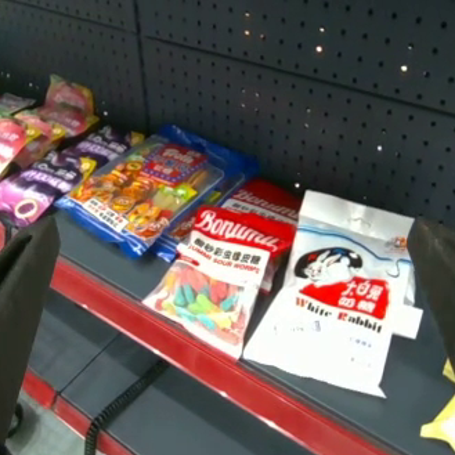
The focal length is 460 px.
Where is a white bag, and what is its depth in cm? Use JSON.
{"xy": [340, 309], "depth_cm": 45.5}
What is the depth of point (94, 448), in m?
0.82
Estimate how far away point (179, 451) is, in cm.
80.8
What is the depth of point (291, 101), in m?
0.58
